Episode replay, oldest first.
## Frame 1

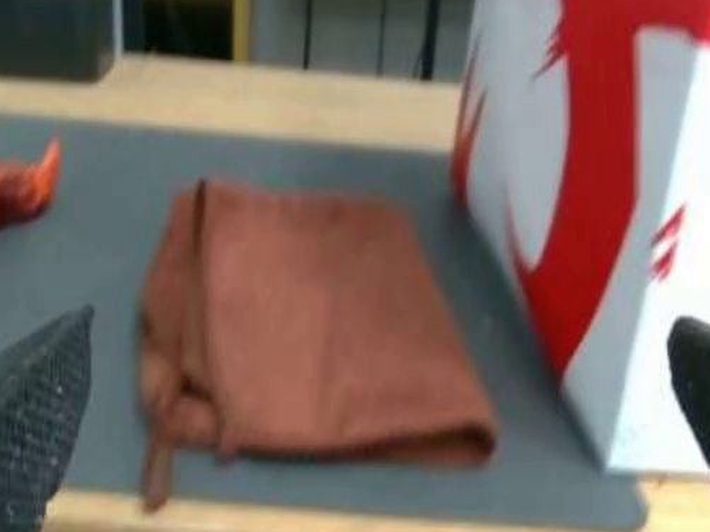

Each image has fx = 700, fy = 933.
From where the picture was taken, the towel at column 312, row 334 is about 34.7 cm away.
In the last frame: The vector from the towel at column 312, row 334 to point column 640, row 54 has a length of 17.3 cm.
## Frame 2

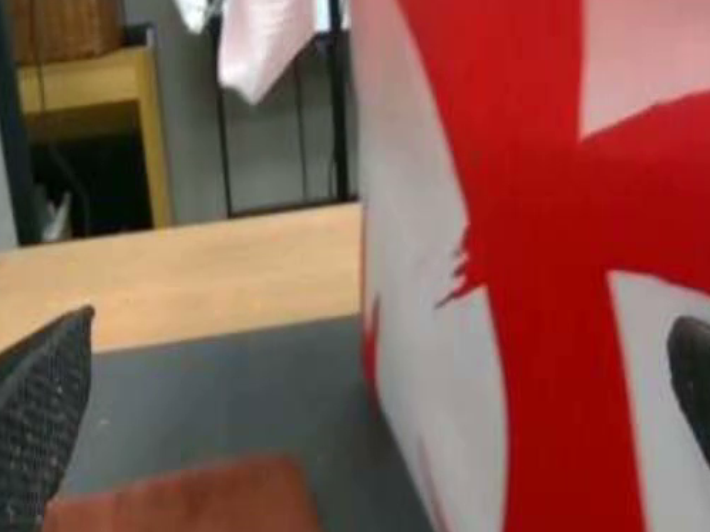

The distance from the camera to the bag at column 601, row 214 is 14.4 cm.
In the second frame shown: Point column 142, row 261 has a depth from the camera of 68.7 cm.
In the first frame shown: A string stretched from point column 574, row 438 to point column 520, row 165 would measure 10.9 cm.
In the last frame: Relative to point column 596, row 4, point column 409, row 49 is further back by 7.2 cm.
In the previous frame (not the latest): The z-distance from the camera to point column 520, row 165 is 37.0 cm.
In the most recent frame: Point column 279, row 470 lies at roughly 33.5 cm from the camera.
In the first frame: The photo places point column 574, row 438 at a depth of 33.0 cm.
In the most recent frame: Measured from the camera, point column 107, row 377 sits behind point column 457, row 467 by 24.3 cm.
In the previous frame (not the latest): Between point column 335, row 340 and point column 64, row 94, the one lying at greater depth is point column 64, row 94.
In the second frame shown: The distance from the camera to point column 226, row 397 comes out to 43.3 cm.
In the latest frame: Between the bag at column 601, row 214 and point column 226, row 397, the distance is 32.5 cm.
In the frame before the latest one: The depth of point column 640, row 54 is 27.5 cm.
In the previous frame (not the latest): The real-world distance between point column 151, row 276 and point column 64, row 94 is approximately 42.4 cm.
